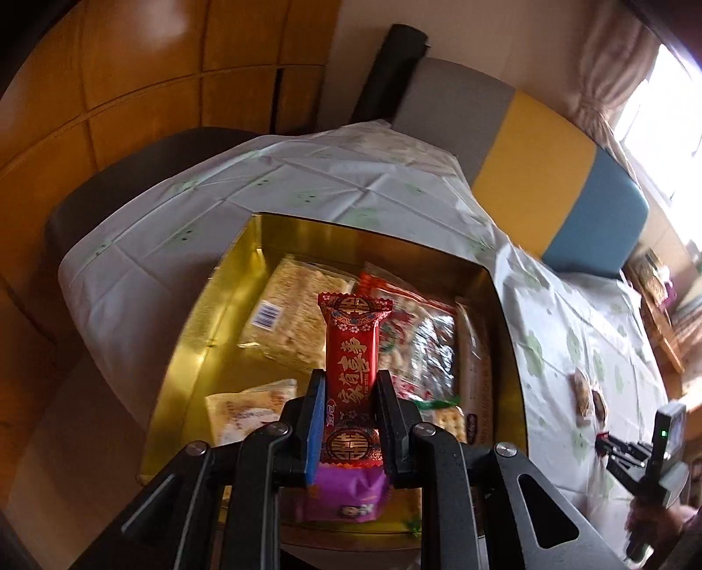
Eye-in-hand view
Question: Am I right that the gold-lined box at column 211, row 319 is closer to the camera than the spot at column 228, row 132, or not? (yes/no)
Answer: Yes

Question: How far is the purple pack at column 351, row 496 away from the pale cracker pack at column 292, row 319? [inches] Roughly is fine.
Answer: 6 in

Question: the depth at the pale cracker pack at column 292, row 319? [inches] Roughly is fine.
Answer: 9 in

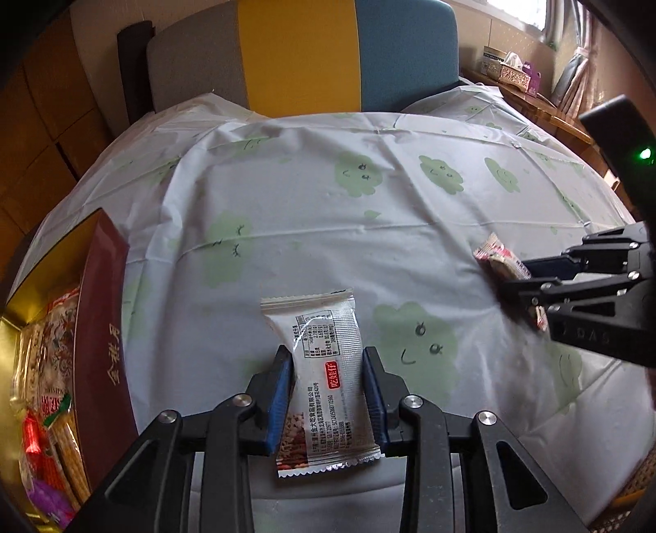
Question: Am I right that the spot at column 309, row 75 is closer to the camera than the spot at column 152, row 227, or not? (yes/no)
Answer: No

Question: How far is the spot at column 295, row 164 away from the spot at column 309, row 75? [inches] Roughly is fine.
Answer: 26 in

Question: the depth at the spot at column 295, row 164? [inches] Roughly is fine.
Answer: 9 in

